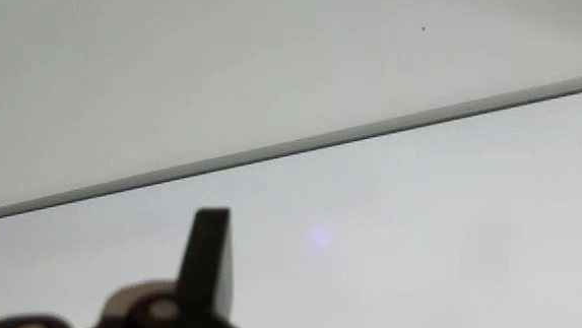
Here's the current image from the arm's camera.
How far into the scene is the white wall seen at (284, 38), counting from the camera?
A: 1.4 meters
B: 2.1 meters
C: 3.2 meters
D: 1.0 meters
A
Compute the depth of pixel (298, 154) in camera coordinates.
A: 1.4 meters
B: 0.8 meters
A
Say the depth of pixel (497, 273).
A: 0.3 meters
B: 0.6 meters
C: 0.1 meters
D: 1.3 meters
D
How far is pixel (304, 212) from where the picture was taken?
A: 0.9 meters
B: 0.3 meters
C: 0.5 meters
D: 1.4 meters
D
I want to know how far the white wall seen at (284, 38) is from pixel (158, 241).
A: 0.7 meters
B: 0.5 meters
B
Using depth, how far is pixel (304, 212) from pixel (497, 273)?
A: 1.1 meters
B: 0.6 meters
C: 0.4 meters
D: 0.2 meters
C
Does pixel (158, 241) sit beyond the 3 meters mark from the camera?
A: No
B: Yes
A
